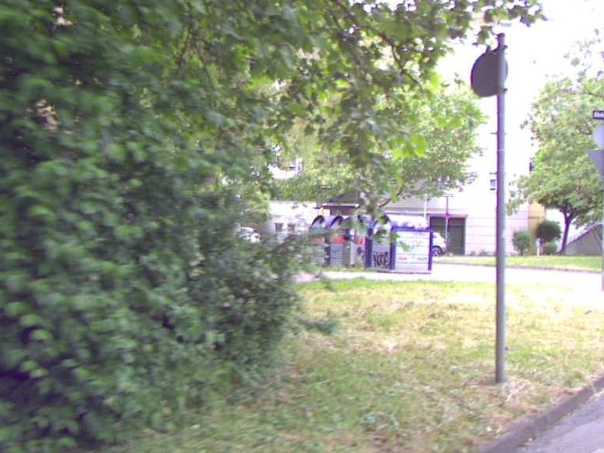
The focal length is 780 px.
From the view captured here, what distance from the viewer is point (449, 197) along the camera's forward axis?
50.8m

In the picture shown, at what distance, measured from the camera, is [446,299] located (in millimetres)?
14963

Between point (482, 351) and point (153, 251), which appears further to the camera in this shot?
point (482, 351)

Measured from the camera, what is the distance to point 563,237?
6330cm

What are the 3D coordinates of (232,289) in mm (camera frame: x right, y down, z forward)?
(-587, 504, 6494)

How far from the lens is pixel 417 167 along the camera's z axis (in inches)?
1946

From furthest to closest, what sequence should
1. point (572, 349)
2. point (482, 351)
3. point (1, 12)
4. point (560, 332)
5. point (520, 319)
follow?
point (520, 319)
point (560, 332)
point (572, 349)
point (482, 351)
point (1, 12)

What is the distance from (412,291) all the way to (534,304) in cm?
265

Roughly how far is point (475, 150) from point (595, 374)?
167 ft

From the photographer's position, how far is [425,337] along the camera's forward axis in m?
9.75

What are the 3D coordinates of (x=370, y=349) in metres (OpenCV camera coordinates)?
(0.68, 1.25, 8.65)

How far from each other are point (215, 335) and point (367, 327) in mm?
4936

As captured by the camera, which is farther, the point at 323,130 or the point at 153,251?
the point at 323,130

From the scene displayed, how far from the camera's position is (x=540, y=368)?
825 centimetres

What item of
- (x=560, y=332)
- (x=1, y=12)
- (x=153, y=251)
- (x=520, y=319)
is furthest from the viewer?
(x=520, y=319)

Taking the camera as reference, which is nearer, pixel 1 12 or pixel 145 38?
pixel 1 12

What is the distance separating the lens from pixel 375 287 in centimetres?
1728

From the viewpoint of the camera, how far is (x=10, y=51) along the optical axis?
327 centimetres

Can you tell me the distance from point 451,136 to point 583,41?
41.3ft

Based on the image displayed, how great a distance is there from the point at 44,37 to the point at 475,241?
183 feet

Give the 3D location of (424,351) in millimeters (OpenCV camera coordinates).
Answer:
(1204, 1237, 8503)

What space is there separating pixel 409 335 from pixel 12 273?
7.41 m

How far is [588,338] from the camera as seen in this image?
10542 mm
